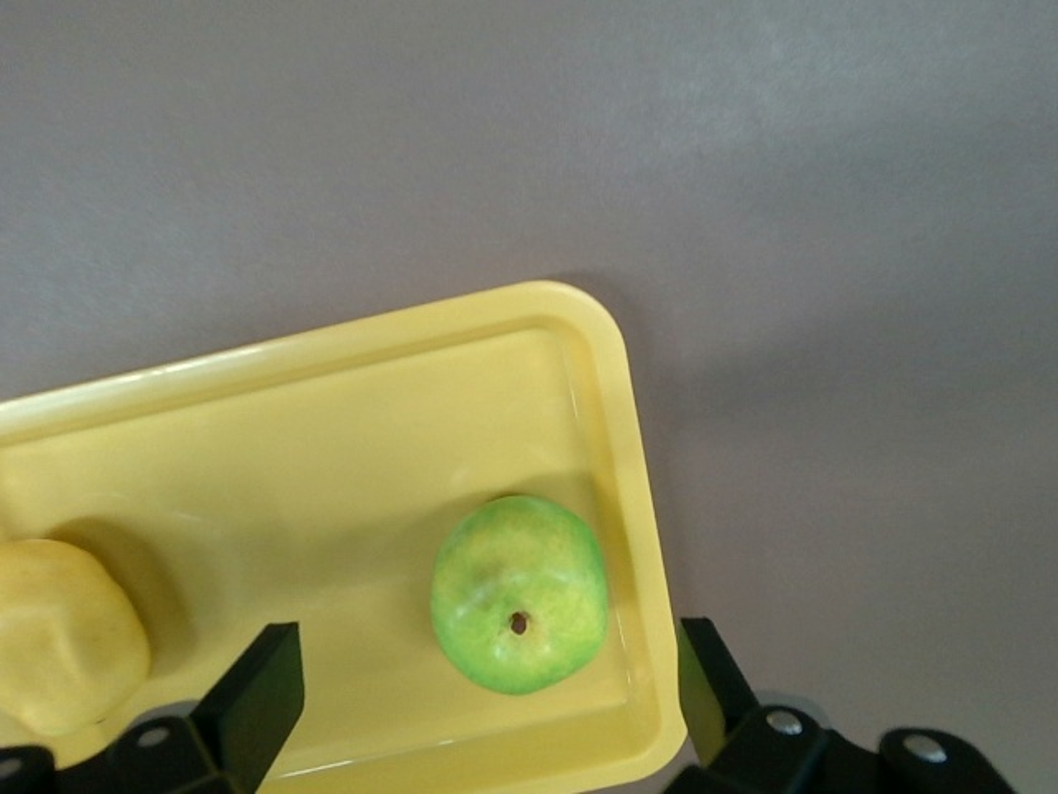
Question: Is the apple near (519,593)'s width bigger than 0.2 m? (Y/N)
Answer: N

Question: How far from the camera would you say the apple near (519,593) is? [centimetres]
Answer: That's 25.3 cm.

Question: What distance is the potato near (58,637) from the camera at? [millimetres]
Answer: About 270 mm from the camera.

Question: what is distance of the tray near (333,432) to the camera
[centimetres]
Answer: Looks like 30.2 cm.

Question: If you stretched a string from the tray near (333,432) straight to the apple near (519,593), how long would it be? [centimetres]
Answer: Around 11.8 cm.

